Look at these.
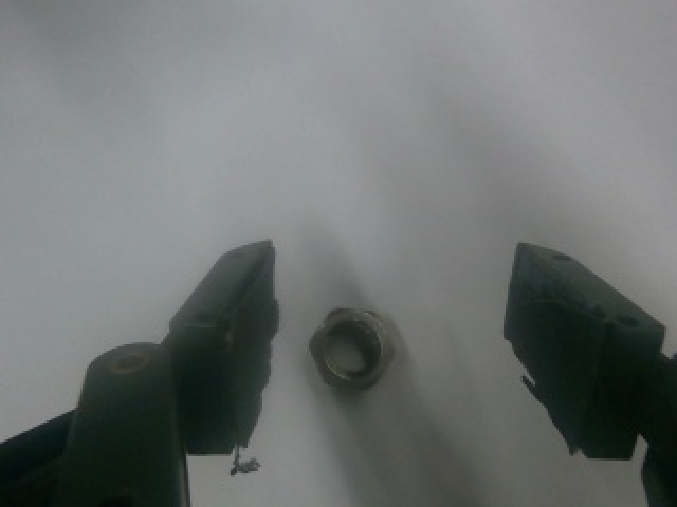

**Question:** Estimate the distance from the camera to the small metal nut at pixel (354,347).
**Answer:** I'd estimate 13.1 centimeters.

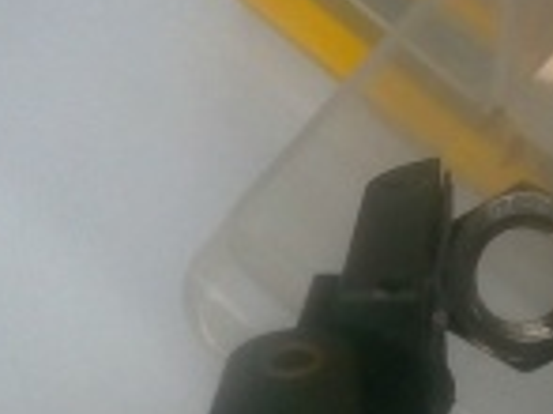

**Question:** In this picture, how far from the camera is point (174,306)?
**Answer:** It's 32.9 centimeters away.

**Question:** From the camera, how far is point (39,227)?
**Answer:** Somewhere near 34.9 centimeters.

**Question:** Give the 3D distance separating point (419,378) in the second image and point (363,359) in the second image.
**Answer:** Approximately 0.6 centimeters.

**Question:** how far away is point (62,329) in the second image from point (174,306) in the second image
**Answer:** My estimate is 4.4 centimeters.

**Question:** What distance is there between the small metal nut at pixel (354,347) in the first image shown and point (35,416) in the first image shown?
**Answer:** That's roughly 9.9 centimeters.

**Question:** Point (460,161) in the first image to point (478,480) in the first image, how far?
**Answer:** Best guess: 9.6 centimeters.

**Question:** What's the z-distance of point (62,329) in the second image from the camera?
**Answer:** Somewhere near 33.6 centimeters.

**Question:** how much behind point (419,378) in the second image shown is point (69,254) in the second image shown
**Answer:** The gap is 26.7 centimeters.

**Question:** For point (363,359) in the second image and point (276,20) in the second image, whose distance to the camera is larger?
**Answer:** Point (276,20) in the second image, I'd say.

